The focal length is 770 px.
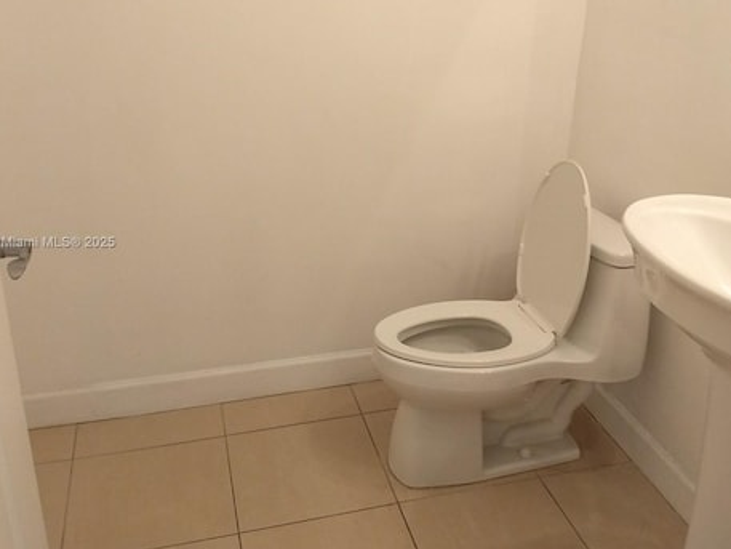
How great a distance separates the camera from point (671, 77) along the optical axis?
71.3 inches

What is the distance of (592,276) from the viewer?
1.93 meters

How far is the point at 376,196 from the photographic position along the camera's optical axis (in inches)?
88.7

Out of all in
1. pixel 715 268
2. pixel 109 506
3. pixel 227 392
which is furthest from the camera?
pixel 227 392

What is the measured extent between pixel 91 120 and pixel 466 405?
3.89 ft

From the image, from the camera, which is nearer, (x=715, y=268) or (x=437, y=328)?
(x=715, y=268)

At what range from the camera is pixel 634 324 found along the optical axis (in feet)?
6.23

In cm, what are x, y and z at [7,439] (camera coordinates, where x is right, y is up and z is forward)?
(-49, -23, 111)

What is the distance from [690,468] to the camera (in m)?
1.89

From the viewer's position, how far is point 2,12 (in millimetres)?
1844

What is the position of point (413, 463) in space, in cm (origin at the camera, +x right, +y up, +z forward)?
(13, -49, 202)

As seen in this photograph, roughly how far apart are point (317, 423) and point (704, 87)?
1.40 m

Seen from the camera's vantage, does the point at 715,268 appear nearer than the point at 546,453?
Yes

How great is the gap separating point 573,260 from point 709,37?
0.60m

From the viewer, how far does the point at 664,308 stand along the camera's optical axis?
1177 millimetres

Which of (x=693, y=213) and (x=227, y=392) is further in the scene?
(x=227, y=392)

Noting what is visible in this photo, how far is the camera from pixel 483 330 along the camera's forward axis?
2.14m

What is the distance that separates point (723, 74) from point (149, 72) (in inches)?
54.4

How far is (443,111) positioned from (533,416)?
2.95 feet

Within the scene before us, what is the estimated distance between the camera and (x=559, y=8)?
2.15m

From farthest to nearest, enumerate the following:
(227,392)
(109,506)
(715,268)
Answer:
(227,392) > (109,506) > (715,268)

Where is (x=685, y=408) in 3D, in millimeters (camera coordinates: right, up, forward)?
(799, -336, 1890)

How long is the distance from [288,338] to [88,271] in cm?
60
